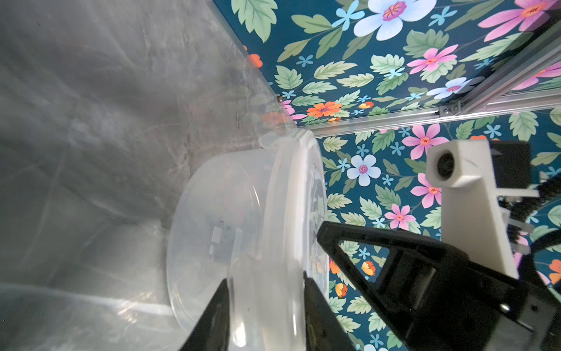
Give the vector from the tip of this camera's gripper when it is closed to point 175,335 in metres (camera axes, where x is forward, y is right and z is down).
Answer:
(0.030, -0.062, 0.045)

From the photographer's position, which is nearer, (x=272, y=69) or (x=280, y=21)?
(x=280, y=21)

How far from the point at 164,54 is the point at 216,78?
2.25 inches

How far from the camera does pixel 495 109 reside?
452 millimetres

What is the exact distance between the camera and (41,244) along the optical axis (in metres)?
0.072

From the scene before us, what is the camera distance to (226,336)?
7.7 centimetres

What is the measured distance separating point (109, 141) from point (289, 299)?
0.107 metres

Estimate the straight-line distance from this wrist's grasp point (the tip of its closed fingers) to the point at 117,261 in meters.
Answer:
0.076

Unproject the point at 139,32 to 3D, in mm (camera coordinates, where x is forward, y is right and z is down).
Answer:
(112, -75, -77)

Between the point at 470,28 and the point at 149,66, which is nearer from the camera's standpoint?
the point at 149,66

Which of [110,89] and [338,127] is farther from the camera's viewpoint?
[338,127]

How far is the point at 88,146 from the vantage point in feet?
0.284

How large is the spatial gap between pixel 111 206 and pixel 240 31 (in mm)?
247

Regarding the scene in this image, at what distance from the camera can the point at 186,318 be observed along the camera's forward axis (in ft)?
0.426

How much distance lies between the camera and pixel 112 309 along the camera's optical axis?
0.093 metres

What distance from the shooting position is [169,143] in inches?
5.05

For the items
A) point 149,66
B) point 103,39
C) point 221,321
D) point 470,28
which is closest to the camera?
point 221,321

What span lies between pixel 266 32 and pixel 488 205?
27.3cm

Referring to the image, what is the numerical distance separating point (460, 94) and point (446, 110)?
0.150 feet

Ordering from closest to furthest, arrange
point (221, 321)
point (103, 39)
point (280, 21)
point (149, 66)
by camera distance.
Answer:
1. point (221, 321)
2. point (103, 39)
3. point (149, 66)
4. point (280, 21)

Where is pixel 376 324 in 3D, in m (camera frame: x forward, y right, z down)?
(0.549, 0.297, 0.389)

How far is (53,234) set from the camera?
2.95 inches

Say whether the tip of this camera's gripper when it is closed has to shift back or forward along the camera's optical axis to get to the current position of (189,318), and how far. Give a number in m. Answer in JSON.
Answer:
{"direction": "forward", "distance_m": 0.036}

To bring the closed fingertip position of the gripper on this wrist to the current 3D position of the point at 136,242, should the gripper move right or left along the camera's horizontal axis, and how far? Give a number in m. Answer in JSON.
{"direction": "left", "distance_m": 0.072}

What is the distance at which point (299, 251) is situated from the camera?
80 mm

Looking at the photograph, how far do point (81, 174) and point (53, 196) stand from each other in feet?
0.040

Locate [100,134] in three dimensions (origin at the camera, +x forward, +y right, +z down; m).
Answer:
(0.092, -0.080, -0.019)
